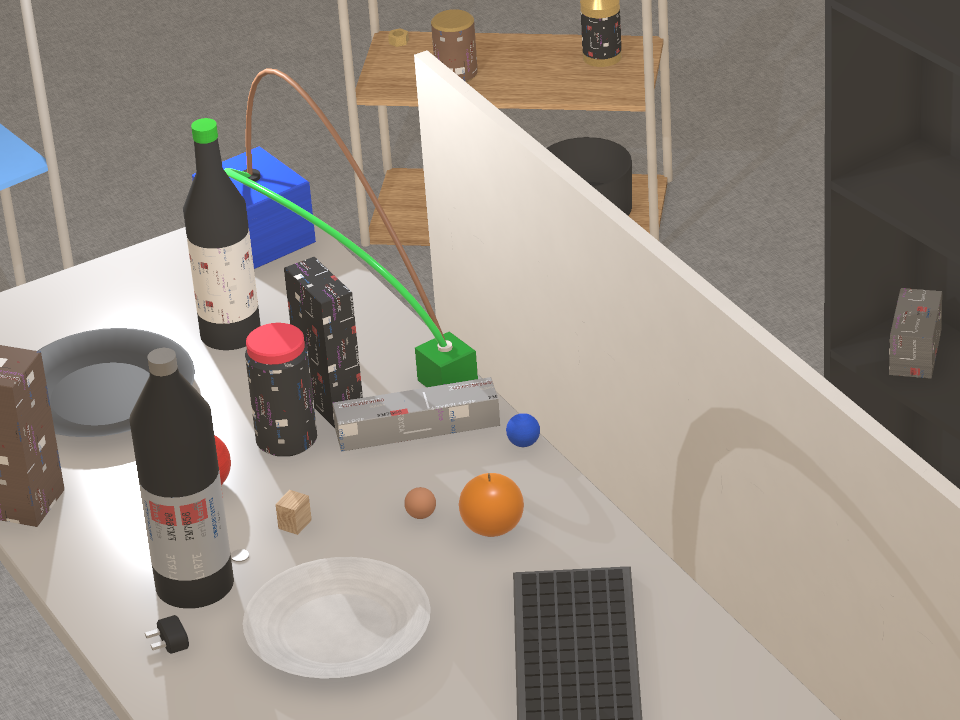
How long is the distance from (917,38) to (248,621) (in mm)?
1393

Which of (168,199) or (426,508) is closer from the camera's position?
(426,508)

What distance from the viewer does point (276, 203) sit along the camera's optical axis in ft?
13.15

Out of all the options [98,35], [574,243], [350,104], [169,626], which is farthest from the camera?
[98,35]

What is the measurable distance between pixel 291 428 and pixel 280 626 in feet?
1.03

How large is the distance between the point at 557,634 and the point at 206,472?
41.6 cm

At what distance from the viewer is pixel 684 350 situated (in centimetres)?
379.1

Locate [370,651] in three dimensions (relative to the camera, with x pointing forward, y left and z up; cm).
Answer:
(340.6, 11.8, -31.4)

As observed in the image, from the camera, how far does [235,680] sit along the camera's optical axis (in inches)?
133.33

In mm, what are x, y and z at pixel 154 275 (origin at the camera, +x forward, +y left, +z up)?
(4040, 416, 108)

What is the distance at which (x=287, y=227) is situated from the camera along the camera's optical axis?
4037 millimetres

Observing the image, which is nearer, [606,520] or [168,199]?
[606,520]

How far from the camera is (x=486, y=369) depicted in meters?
4.35

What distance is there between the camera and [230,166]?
13.335ft

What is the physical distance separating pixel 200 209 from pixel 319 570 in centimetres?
52.4

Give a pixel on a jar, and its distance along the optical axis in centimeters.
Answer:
(280, 389), 364.4 centimeters

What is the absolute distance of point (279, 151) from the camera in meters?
5.88

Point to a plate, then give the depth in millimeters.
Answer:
(336,617), 3456 millimeters

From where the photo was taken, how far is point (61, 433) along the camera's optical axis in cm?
373.4
